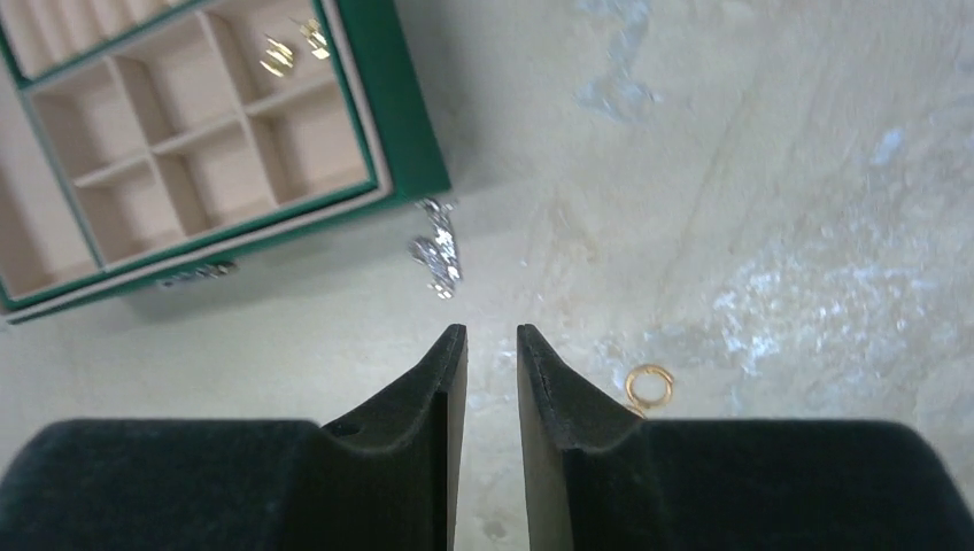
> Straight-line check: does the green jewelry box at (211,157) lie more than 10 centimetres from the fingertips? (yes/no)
yes
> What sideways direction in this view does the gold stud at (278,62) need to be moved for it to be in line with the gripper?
right
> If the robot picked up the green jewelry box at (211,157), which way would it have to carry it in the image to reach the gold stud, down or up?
up
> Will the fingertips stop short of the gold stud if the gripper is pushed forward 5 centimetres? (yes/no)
yes
